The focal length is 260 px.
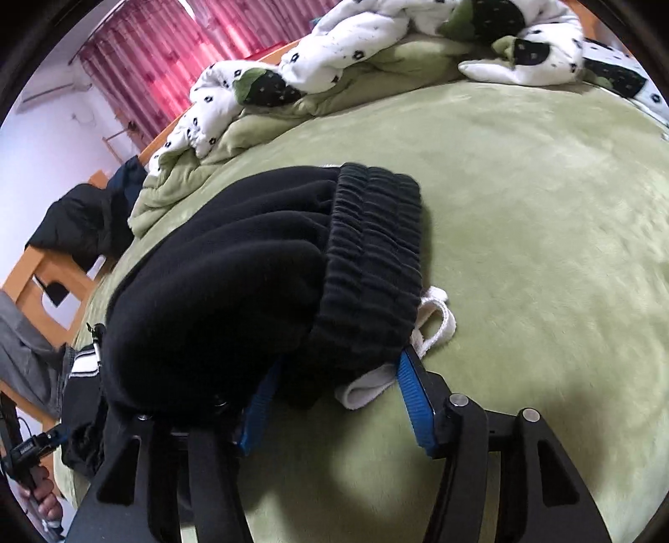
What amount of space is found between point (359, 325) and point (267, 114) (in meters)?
0.663

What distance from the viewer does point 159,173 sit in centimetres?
62.6

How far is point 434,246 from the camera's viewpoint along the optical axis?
0.153 metres

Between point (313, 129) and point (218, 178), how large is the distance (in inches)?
10.89

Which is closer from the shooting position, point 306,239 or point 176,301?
point 176,301

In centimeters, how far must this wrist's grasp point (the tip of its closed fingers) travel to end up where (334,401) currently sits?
2.4

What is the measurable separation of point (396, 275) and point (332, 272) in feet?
0.101

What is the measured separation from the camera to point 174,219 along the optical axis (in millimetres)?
553

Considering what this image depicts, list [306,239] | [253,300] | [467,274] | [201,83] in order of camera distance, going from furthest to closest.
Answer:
[201,83] → [467,274] → [306,239] → [253,300]

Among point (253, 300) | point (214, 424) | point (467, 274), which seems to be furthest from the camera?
point (467, 274)

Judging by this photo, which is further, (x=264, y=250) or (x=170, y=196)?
(x=170, y=196)

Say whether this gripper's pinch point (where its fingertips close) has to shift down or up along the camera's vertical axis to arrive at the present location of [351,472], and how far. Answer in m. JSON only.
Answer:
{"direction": "down", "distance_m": 0.048}

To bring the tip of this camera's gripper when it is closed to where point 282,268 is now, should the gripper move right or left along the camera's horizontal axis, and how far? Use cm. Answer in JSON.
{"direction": "left", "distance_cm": 2.0}

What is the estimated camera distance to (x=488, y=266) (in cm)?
12.6

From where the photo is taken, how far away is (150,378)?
0.061 m

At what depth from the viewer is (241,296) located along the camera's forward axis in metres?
0.076

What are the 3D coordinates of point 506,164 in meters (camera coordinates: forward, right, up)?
(0.168, 0.141, 0.102)

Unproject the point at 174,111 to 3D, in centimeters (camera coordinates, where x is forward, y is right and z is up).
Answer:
(157.4, -148.0, 156.4)

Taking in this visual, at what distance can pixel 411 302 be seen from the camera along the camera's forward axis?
108 mm

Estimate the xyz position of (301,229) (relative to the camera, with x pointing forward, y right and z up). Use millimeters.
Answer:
(103, -15, 22)

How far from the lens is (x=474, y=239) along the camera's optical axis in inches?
5.57

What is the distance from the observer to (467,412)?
65 mm

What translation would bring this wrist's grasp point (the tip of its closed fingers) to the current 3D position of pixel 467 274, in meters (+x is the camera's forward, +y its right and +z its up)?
(0.001, 0.070, 0.042)

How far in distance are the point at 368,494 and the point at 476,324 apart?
9.3 cm

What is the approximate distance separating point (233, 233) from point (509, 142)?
0.257m

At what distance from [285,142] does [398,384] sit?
528 millimetres

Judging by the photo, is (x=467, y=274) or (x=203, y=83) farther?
(x=203, y=83)
